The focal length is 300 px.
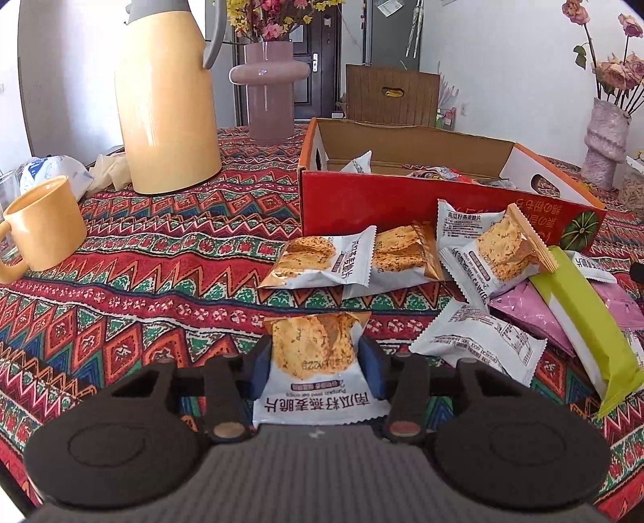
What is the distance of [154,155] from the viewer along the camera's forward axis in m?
0.32

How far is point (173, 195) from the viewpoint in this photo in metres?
0.35

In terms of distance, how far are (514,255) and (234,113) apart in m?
3.51

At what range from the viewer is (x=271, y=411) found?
0.339ft

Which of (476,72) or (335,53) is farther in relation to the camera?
(335,53)

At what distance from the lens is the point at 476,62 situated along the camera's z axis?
4.331 feet

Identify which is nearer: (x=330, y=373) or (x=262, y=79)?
(x=330, y=373)

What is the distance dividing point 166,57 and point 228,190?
193 mm

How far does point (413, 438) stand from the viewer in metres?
0.06

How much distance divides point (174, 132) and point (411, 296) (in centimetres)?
32.8

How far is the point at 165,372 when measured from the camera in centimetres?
8.1

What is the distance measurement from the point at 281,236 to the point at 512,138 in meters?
1.42

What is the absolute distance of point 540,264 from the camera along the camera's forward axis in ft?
0.54

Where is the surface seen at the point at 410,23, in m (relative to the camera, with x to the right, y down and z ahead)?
(0.904, -2.398, 2.105)

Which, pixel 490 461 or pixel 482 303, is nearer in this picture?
pixel 490 461

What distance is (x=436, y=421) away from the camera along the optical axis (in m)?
0.13

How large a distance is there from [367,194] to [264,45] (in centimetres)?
40.3

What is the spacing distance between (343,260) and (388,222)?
0.05 meters

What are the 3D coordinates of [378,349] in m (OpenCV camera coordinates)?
(0.024, 0.031, 0.113)

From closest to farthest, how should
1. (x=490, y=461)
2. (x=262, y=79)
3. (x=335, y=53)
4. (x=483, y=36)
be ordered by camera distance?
1. (x=490, y=461)
2. (x=262, y=79)
3. (x=483, y=36)
4. (x=335, y=53)

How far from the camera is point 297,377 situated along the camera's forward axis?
0.377 ft

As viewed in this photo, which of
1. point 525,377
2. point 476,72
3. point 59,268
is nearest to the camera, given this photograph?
point 525,377

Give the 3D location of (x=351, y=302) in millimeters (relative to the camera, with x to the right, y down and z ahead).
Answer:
(23, 23, 203)
